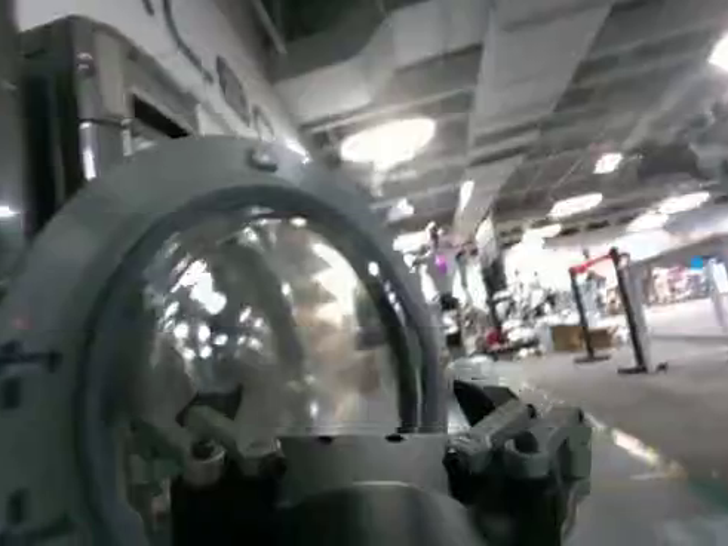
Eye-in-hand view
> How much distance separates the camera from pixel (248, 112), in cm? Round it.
408 centimetres
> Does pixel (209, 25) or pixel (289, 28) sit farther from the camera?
Pixel (289, 28)
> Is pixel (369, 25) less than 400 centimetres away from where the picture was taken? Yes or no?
No
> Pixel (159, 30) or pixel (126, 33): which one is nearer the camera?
Pixel (126, 33)
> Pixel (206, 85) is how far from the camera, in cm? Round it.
326 centimetres
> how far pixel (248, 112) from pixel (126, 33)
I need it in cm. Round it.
180 centimetres
